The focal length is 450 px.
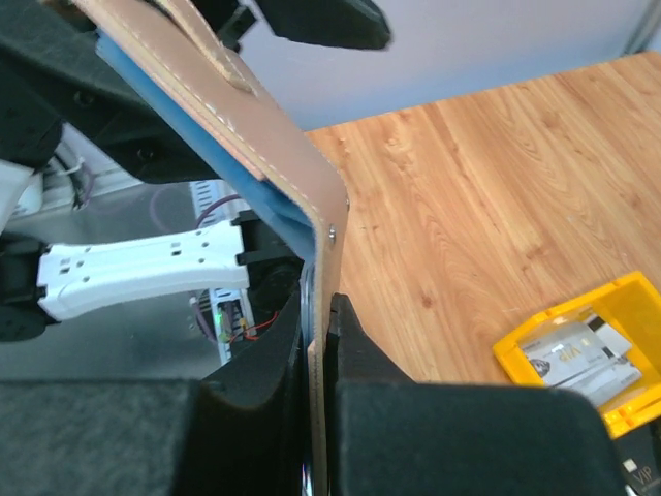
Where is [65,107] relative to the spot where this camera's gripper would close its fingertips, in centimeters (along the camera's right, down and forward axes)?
(-9.0, -6.8, 0.6)

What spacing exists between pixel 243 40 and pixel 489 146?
0.40 m

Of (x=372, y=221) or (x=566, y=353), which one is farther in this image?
(x=372, y=221)

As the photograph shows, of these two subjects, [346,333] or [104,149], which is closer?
[346,333]

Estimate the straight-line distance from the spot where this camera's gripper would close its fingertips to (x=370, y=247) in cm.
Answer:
46.9

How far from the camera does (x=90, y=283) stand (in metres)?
0.42

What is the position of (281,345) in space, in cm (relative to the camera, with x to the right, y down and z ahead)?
(-1.1, 2.1, 9.7)

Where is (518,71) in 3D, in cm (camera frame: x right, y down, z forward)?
(34.1, -31.8, 78.8)

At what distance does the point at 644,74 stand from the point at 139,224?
88.4 centimetres

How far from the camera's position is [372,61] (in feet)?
2.28

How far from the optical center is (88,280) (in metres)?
0.42

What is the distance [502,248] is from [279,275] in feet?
1.06

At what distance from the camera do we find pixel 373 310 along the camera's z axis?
56.7cm

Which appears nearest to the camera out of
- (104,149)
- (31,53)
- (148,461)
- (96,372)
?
(148,461)

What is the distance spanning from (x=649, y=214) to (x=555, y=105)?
238mm

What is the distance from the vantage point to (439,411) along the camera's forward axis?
0.105 ft

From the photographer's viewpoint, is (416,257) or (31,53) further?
(416,257)

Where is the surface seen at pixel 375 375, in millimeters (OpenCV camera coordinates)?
(8, 23, 80)

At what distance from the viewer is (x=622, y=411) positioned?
0.41m

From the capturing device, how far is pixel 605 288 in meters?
0.48

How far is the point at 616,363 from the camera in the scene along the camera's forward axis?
50.1cm

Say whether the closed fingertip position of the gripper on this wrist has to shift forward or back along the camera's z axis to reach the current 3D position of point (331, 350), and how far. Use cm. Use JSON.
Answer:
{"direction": "back", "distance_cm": 5.4}

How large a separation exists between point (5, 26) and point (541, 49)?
0.83 meters

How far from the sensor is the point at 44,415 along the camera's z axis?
3.2cm

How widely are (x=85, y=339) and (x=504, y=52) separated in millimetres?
777

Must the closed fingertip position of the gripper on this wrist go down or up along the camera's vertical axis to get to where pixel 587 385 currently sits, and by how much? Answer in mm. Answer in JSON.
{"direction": "down", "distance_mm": 136}

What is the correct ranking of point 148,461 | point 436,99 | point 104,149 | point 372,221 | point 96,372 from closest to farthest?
point 148,461 < point 104,149 < point 96,372 < point 372,221 < point 436,99
